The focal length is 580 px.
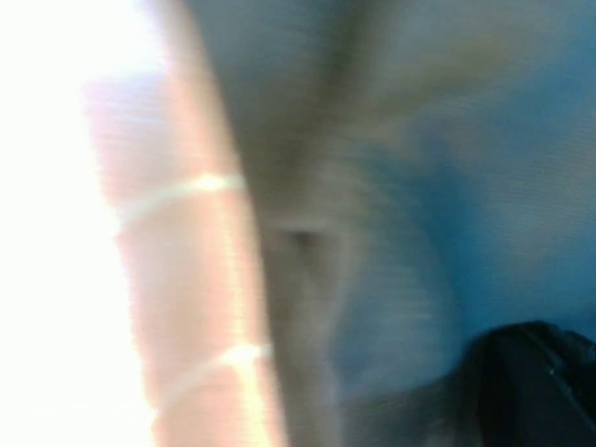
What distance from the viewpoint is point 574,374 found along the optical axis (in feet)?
0.326

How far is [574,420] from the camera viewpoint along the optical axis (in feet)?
0.289

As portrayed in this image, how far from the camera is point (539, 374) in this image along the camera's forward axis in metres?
0.099

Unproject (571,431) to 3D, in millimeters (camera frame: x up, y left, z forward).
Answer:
(-30, -39, 86)

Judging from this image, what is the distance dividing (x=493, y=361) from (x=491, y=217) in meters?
0.027

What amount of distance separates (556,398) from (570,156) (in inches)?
1.67

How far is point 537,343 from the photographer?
10.8cm

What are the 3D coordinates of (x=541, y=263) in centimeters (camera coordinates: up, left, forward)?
(-0.7, -4.4, 10.9)

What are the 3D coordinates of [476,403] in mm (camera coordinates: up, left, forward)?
(-37, -37, 123)

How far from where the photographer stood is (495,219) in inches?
4.25

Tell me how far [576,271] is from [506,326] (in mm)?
16

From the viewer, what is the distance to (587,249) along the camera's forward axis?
0.357ft

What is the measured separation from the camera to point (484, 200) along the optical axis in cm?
10.7

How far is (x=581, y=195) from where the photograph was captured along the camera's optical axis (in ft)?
0.353

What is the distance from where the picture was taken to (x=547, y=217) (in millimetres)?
108
